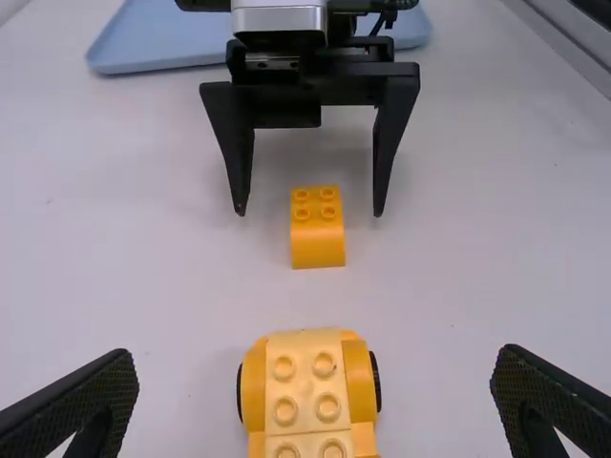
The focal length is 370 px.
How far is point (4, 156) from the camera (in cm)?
31.7
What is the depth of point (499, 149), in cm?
28.5
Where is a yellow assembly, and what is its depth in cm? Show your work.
Location: (308, 382)
Edges: (238, 393), (380, 393)
Span in pixels = 380 - 238 = 142 px
Real span ~ 5.8 cm
Distance = focal length * real span / span in pixels = 370 * 5.8 / 142 = 15.1 cm
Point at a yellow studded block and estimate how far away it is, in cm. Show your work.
Location: (317, 218)
Edges: (314, 186), (319, 267)
Span in pixels = sqrt((319 - 314)**2 + (267 - 186)**2) = 81 px
Real span ~ 5.1 cm
Distance = focal length * real span / span in pixels = 370 * 5.1 / 81 = 23.3 cm
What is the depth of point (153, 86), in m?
0.380
